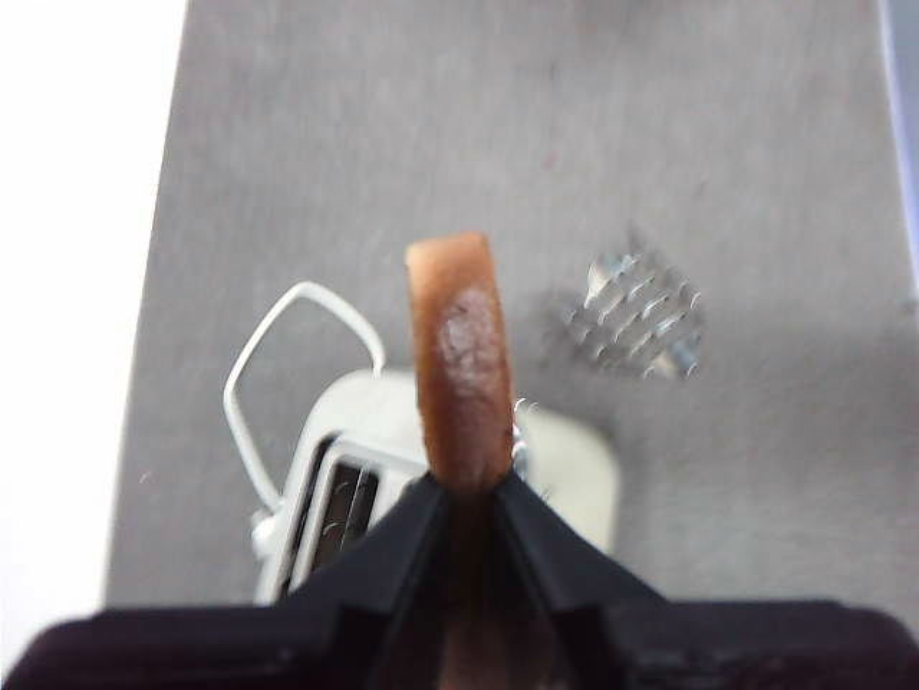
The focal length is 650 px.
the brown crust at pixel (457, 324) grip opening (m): 0.016
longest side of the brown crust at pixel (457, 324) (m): 0.046
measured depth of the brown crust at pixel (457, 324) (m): 0.111
